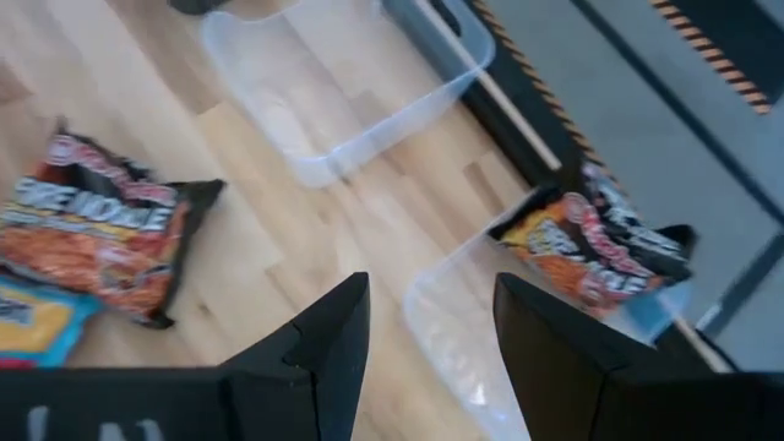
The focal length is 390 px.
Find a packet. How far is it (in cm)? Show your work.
Location: (99, 226)
Endpoints: (79, 291), (127, 159)
Size in pixels = sqrt((127 - 79)**2 + (291 - 159)**2) = 140 px
Real size ~ 10.2 cm
Distance from the camera = focal length * real size / size in pixels = 390 * 10.2 / 140 = 28.4 cm
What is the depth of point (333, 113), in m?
0.373
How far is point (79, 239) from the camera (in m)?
0.267
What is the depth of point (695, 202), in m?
1.448
